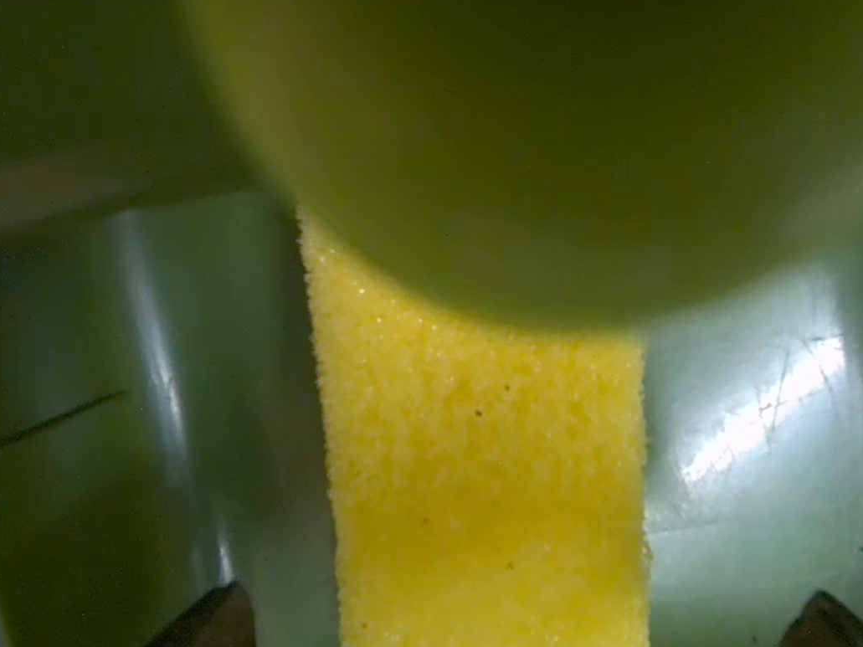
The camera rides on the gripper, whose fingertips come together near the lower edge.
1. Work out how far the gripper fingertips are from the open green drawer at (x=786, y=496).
81 mm
